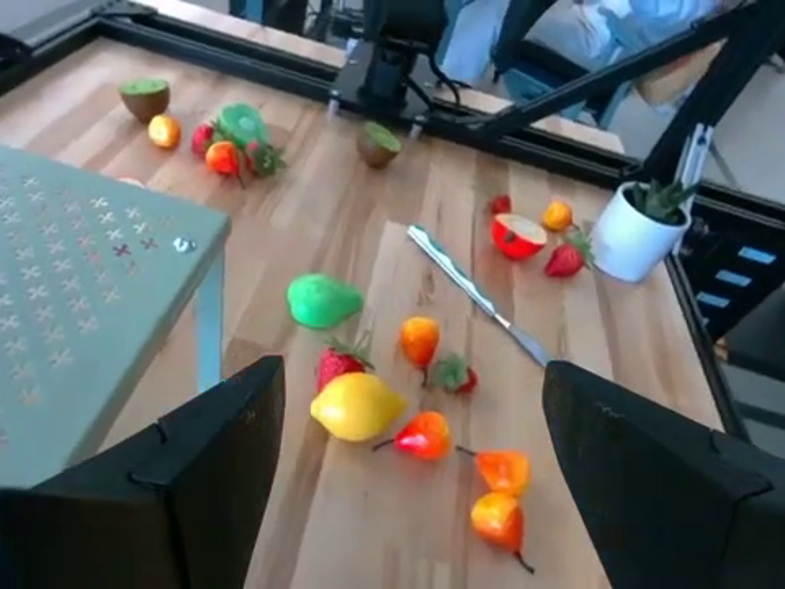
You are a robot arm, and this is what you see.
- Exceeds 10 centimetres in width: the kiwi located at (143, 92)?
- No
- Planning a pinch grasp on the yellow lemon: how wide is it?
- 4.5 centimetres
- How far off is the silver knife located at (430, 246) from the kiwi located at (143, 92)?
- 32.9 centimetres
- Which one's further back, the silver knife or the yellow lemon?
- The silver knife
